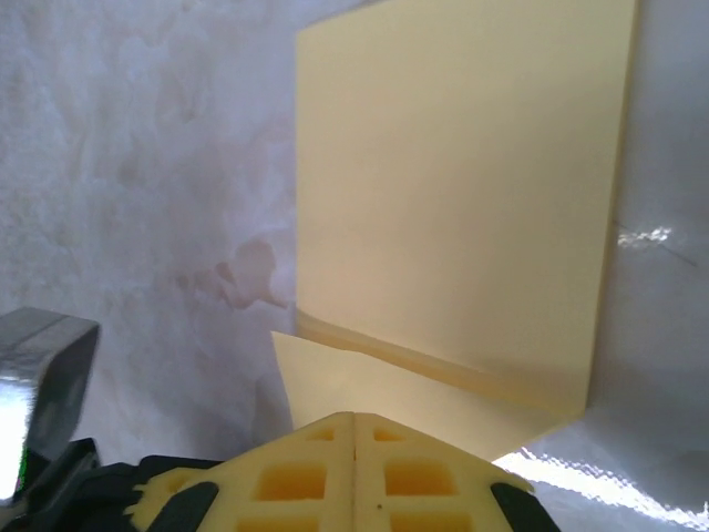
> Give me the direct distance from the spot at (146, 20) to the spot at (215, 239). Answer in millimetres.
113 millimetres
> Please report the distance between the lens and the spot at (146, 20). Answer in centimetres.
20.3 centimetres
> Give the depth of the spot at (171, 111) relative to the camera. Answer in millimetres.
197 millimetres
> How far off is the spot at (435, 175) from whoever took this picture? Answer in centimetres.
11.7 centimetres
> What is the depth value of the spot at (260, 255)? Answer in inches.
6.6 inches
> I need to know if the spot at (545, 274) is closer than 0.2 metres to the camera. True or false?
True
